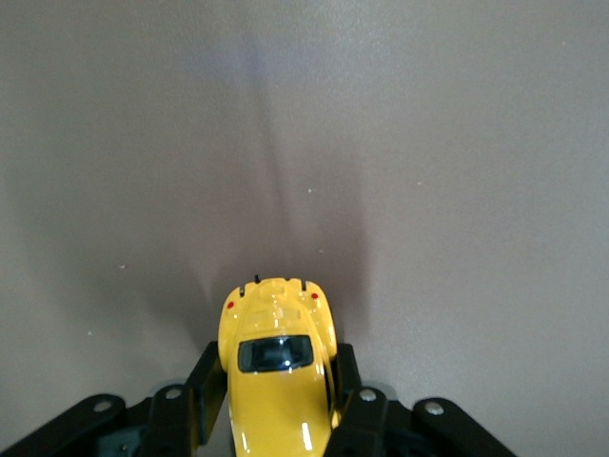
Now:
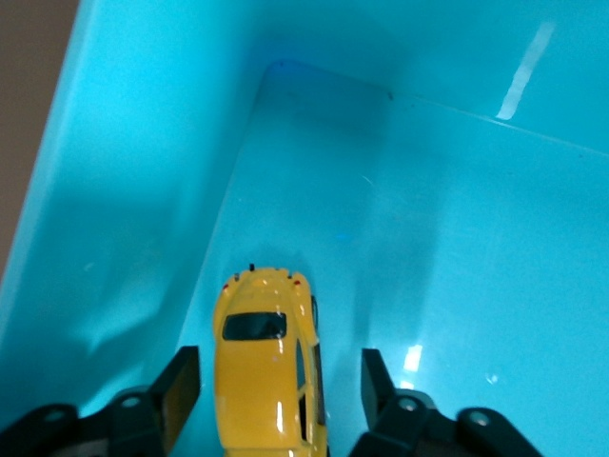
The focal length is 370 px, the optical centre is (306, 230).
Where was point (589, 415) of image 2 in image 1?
out of view
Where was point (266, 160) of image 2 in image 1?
out of view
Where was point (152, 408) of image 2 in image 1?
on the gripper
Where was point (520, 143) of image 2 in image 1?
out of view
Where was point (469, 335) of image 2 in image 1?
out of view
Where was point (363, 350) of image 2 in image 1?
on the gripper
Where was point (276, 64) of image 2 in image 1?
out of view
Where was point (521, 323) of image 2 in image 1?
out of view
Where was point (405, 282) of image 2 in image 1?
out of view
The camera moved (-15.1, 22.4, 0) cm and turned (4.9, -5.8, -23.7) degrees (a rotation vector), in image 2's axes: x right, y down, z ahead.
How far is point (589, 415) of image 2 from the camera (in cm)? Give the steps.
In image 1: out of view, so can't triangulate
Estimated depth ≈ 16.5 cm
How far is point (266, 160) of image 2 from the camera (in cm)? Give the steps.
In image 1: out of view, so can't triangulate
Estimated depth ≈ 18.0 cm
